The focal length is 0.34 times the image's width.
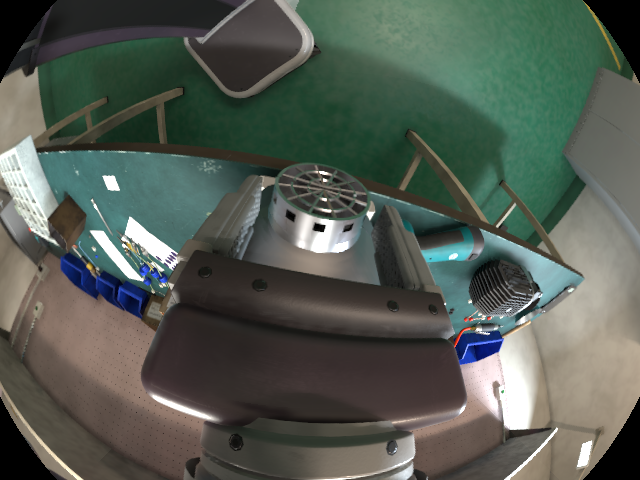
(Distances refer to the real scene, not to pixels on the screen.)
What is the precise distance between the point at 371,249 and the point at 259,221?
0.315 feet

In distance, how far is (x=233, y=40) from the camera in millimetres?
479

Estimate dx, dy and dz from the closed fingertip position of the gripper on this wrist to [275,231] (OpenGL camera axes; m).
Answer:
(-0.033, -0.018, 0.000)

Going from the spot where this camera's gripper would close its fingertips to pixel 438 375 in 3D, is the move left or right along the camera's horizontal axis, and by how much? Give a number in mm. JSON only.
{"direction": "right", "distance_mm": 34}

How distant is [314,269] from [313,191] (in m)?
0.055

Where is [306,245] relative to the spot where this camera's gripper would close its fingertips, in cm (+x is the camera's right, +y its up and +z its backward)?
(-1.0, -2.8, 0.5)

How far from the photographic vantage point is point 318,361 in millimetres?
47

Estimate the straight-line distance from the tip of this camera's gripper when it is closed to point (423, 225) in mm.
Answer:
202

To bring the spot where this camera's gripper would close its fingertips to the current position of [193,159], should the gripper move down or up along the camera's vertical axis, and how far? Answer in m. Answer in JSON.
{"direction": "up", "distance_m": 0.078}

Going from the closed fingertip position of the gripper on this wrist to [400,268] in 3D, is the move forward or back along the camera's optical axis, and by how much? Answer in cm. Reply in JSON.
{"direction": "back", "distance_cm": 4.9}

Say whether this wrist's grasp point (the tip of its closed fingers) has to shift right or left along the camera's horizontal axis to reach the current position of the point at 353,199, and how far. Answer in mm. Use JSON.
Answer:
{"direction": "right", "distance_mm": 24}

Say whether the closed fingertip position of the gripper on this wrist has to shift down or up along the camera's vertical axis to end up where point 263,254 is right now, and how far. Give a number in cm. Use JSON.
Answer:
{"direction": "down", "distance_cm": 3.4}

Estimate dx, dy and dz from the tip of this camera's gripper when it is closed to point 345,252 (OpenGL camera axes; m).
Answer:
(0.018, -0.033, -0.005)

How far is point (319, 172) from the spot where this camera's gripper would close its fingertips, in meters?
0.037

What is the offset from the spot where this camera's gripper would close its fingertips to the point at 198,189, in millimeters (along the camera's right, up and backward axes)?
(-169, 46, -108)

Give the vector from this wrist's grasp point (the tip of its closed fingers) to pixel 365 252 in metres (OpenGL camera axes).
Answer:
(0.036, -0.034, -0.018)

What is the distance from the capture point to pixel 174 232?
0.325 meters

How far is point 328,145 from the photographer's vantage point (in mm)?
1037

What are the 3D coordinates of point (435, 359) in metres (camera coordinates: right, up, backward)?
(0.035, -0.036, -0.052)

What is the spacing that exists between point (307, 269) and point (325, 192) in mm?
56
